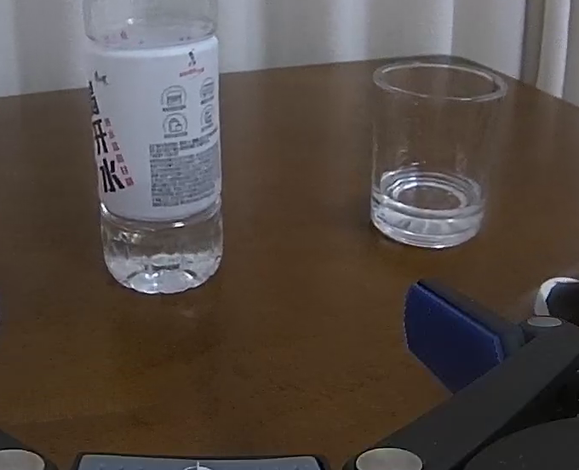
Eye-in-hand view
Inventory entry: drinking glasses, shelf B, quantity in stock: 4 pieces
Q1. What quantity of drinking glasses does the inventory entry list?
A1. 4 pieces

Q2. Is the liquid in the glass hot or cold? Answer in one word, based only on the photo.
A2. Unknown

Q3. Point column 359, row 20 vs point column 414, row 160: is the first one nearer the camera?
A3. No

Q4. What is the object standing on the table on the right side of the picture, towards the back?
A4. A clear drinking glass

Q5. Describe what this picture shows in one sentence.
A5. A labelled clear plastic bottle and a clear drinking glass stand on a brown wooden table in front of pale curtains, with parts of a dark gripper with a blue pad in the foreground.

